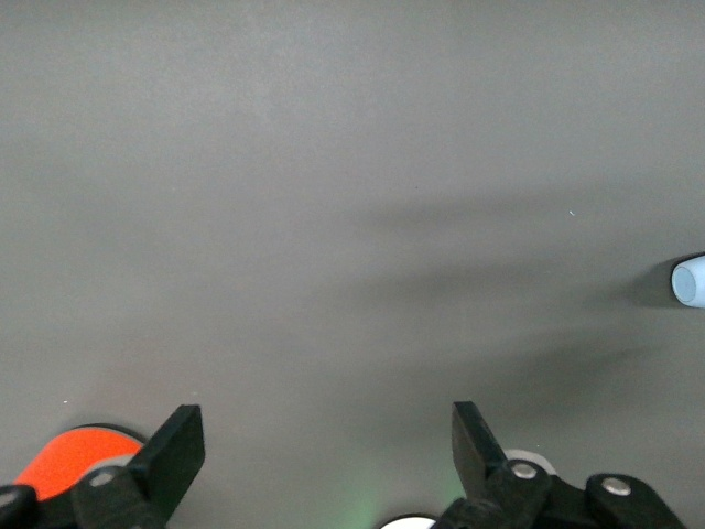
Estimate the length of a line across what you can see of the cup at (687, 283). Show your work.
True size ≈ 5.8 cm
Edge pixels: (687, 259), (687, 306)
Apparent size = 306 − 259 = 47 px
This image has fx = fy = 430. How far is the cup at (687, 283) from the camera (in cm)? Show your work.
Depth = focal length × true size ÷ apparent size = 430 × 5.8 ÷ 47 = 53.1 cm
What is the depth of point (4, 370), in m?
0.584
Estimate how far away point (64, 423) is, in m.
0.613
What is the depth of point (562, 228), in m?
0.522
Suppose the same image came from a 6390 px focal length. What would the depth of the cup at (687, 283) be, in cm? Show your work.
Depth = focal length × true size ÷ apparent size = 6390 × 5.8 ÷ 47 = 788.6 cm
